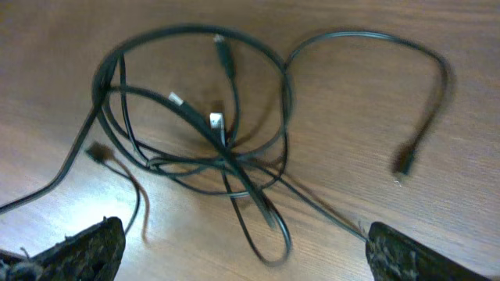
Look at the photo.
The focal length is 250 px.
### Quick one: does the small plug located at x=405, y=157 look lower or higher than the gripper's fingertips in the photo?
higher

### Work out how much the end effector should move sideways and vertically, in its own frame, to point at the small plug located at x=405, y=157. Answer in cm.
right 11.9 centimeters; down 2.0 centimeters

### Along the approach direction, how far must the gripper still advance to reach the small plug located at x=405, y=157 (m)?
0.097 meters

